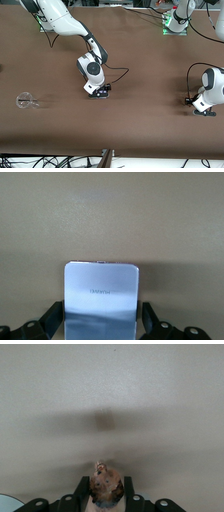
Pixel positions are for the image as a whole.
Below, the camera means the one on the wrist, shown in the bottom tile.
Input: hey which is further back, pixel (x=5, y=443) or the lion seen at (x=106, y=484)
Tell me briefly.
Output: Pixel (x=5, y=443).
Input: Is pixel (x=86, y=490) at a shallower depth than pixel (x=83, y=411)? Reply YES or NO.
Output: YES
Input: Distance between pixel (x=148, y=492) and the lion seen at (x=106, y=484) please
Tell me briefly.
Output: roughly 4.2 inches
Input: Where along the depth axis is pixel (x=164, y=451), counting from the camera? Tell me briefly.
Output: Estimated at 8.3 inches.
Input: What's the as-the-crow-flies distance from pixel (x=164, y=451) to pixel (x=83, y=411)? Tell me briefly.
Output: Looks like 4.7 inches.
Input: Tell me the distance from the viewpoint to pixel (x=104, y=404). Tell me briefly.
Output: The depth is 7.9 inches.
Input: What's the camera's distance to pixel (x=212, y=390)? Tell me briefly.
Output: 7.8 inches, roughly.
